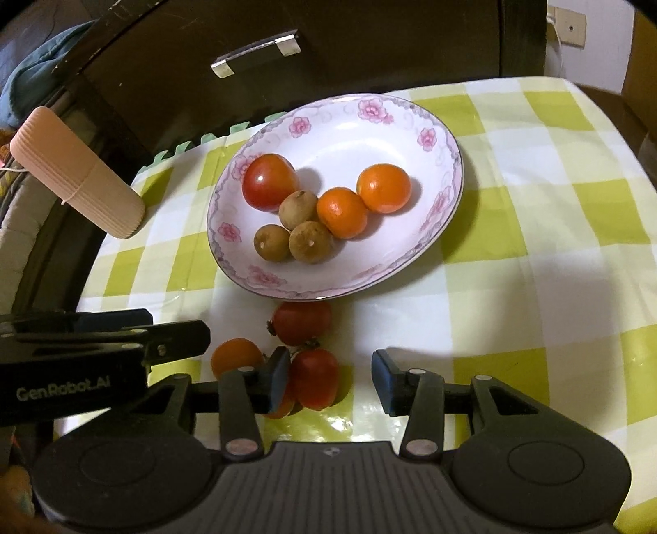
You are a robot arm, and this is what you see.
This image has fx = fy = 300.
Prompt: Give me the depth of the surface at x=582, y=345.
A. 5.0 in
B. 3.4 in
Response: A

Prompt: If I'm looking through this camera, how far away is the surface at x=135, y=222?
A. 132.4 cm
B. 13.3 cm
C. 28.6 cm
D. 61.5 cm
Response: C

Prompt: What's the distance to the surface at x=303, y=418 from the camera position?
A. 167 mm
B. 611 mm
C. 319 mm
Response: A

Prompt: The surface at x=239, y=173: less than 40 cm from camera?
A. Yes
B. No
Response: A

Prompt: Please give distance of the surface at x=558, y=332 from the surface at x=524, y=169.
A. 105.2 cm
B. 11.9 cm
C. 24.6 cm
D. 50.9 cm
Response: B

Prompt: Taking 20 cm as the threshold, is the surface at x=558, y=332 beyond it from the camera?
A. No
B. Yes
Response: A

